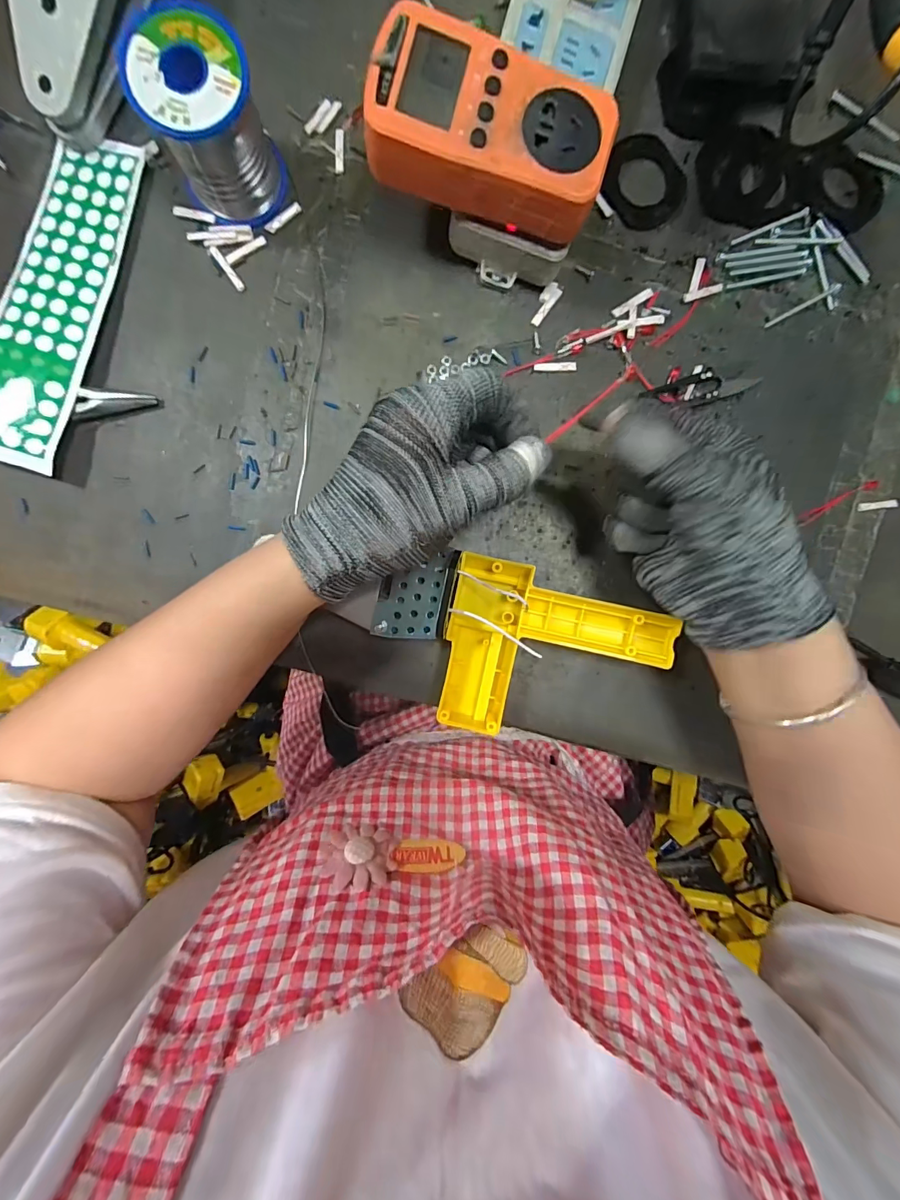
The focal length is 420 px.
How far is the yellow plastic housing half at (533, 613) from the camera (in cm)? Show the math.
Edges: (444, 633), (680, 633)
Physical size ~ 16.3 cm
Apparent size = 680 - 444 = 236 px
Distance from the camera = focal length * physical size / apparent size = 420 * 16.3 / 236 = 29.0 cm
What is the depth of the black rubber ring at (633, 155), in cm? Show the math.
Edges: (643, 133), (643, 232)
Physical size ~ 6.8 cm
Apparent size = 232 - 133 = 99 px
Distance from the camera = focal length * physical size / apparent size = 420 * 6.8 / 99 = 28.8 cm
